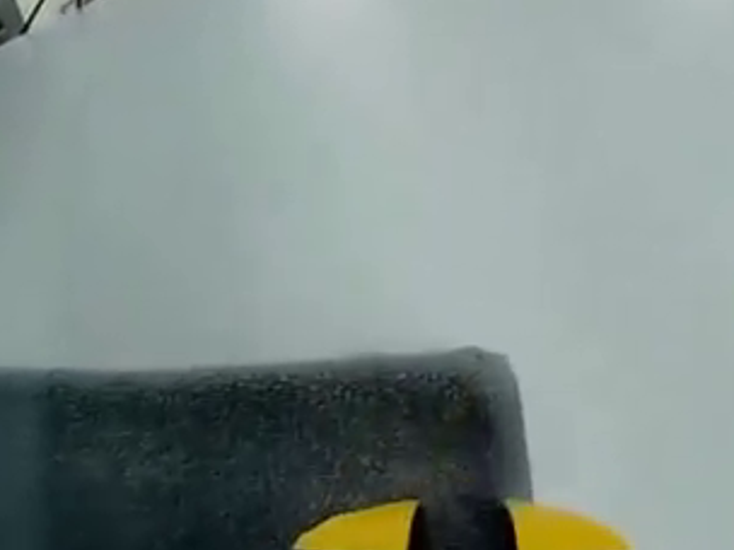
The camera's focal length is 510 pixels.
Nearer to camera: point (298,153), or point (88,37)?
Point (298,153)

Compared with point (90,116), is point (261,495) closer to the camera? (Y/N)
Y

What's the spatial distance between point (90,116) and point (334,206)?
Around 7.3 in

